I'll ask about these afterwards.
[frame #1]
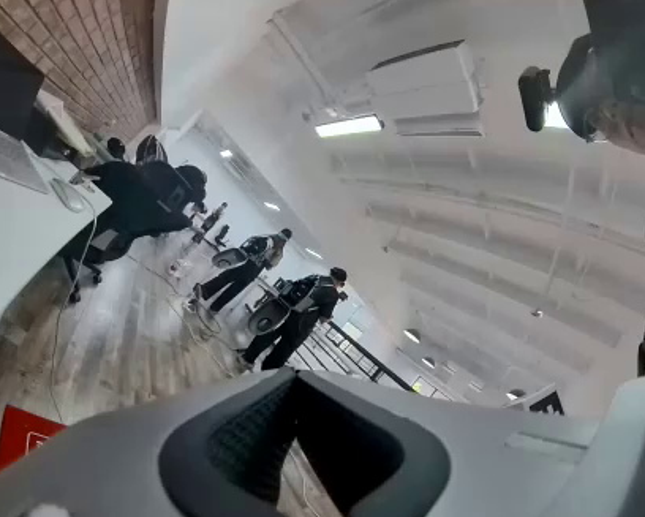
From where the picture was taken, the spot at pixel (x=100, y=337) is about 0.98 metres away.
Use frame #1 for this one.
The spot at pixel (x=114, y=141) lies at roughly 1.35 metres from the camera.
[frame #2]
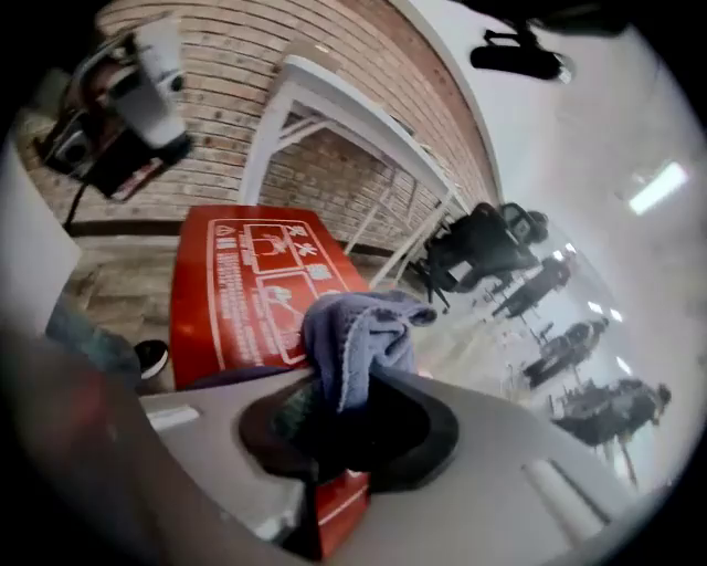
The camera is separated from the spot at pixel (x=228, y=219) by 0.17 metres.
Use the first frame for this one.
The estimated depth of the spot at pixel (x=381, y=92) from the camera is 2.02 metres.
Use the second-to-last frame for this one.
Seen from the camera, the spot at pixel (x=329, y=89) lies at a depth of 2.55 metres.
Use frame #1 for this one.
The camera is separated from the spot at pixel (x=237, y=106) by 3.22 metres.
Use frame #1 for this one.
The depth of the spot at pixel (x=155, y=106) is 2.16 metres.
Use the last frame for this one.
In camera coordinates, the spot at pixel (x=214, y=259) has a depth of 0.13 metres.
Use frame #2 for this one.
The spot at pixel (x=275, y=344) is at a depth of 0.11 metres.
